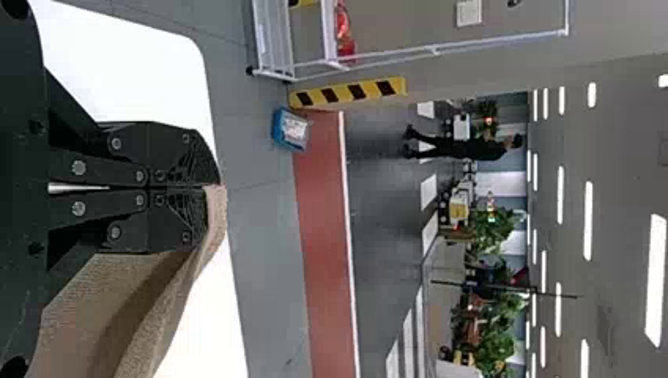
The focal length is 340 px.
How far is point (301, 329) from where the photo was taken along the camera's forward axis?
2496mm

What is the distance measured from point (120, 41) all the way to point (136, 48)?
0.023 metres

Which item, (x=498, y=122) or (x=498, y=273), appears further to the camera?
(x=498, y=122)

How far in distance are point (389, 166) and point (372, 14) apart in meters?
2.811

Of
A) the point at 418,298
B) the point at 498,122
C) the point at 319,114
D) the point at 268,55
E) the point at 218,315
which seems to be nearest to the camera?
the point at 218,315

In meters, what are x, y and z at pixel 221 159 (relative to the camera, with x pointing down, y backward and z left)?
(-0.144, -1.772, 0.586)

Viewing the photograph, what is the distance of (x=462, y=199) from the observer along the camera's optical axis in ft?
28.855

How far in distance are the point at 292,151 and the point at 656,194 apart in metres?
3.513

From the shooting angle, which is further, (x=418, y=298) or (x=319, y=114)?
(x=418, y=298)

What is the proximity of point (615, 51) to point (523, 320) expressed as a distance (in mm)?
11358

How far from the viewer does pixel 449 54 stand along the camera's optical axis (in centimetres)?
189.4

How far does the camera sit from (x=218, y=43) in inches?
69.05

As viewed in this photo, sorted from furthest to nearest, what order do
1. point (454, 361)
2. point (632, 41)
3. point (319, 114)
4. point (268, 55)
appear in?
point (454, 361)
point (319, 114)
point (268, 55)
point (632, 41)

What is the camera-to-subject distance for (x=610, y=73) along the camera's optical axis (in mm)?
1906

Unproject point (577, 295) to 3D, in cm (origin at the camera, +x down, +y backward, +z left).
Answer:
(196.1, -613.7, -442.0)

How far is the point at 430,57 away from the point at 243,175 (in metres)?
1.260

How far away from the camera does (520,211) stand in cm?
1067.2

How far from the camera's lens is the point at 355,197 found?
3.519 metres

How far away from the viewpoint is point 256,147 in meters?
2.041

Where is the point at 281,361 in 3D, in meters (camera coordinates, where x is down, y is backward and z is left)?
(1.155, -2.251, 0.351)

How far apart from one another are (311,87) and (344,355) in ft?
7.995

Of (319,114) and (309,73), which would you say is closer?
(309,73)

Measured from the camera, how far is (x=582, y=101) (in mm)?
5728
